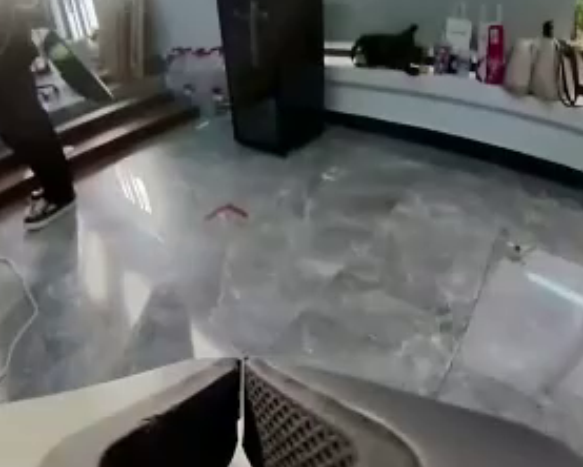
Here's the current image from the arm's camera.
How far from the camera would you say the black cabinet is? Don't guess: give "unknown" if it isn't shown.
4.6 feet.
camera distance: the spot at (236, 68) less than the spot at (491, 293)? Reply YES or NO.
NO.
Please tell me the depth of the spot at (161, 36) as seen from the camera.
8.1 feet.
